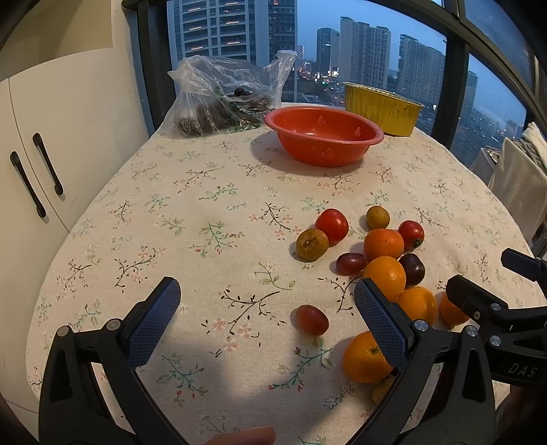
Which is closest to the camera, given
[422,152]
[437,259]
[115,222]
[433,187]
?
[437,259]

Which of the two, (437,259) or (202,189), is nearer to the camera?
(437,259)

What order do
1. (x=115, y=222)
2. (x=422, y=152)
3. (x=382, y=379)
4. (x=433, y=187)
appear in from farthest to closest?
(x=422, y=152)
(x=433, y=187)
(x=115, y=222)
(x=382, y=379)

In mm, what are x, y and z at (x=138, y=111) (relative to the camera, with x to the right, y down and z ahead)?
(-414, -350, 520)

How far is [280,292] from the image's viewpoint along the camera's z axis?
0.162m

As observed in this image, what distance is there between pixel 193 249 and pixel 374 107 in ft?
1.615

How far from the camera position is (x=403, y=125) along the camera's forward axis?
16.06 inches

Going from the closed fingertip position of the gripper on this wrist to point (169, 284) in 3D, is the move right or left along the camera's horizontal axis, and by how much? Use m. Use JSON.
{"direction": "left", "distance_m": 0.050}

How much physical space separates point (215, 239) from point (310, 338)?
0.126 meters

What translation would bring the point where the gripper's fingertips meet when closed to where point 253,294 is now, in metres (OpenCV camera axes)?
(-0.010, 0.025, 0.031)

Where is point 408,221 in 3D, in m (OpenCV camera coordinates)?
(0.148, 0.002, 0.184)

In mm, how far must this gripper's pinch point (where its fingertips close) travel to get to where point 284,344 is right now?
56

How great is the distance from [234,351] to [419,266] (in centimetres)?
16.7

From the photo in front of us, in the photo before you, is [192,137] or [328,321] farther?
[192,137]

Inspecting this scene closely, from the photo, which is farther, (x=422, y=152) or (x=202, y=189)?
(x=422, y=152)

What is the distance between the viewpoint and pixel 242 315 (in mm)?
150

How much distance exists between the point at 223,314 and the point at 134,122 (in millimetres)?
636

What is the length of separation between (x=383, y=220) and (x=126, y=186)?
1.197 feet

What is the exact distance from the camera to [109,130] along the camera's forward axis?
392 millimetres

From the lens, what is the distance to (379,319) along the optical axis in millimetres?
79

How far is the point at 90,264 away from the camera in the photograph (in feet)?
0.568

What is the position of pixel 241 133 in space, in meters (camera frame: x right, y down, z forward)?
(-0.053, -0.181, 0.415)

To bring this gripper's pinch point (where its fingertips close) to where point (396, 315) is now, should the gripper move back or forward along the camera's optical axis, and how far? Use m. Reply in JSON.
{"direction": "back", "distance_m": 0.059}

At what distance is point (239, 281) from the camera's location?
6.68 inches

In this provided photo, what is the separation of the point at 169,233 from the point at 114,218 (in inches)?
4.01

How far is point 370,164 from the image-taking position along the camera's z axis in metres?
0.316

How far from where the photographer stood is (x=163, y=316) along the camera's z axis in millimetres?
85
